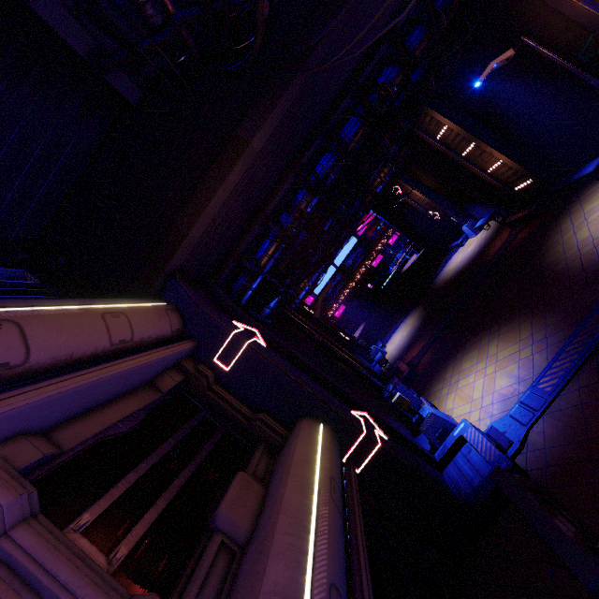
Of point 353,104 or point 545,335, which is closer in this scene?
point 545,335

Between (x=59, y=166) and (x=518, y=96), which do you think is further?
(x=518, y=96)

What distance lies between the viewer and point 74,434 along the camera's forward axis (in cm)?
407

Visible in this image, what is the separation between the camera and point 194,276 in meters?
8.64

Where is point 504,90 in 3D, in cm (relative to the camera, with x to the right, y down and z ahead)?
(866, -886, 1268)

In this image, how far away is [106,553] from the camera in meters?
3.27

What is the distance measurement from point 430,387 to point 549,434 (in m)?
6.37

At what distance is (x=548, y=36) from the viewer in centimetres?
1005

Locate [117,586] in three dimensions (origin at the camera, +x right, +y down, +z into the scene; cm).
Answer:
(-171, 270, 281)

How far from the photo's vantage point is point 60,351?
4.01m

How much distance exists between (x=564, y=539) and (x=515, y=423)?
3.64 m

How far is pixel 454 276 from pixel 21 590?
22.2m

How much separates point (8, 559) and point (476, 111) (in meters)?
19.8

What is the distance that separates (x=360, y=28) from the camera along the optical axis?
7828mm

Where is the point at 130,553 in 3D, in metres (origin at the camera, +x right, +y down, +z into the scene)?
(-1.93, 2.90, 3.42)

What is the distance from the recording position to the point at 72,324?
430cm

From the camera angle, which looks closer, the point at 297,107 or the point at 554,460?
the point at 554,460

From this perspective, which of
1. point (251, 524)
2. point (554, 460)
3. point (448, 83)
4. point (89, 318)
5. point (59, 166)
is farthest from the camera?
point (448, 83)

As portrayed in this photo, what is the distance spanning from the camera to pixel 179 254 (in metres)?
7.07

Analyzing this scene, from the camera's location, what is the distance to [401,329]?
23.2 meters

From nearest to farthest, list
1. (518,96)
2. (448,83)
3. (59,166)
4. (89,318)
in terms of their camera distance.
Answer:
(89,318), (59,166), (518,96), (448,83)

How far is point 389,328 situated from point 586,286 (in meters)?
18.4

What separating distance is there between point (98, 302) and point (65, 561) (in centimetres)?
375
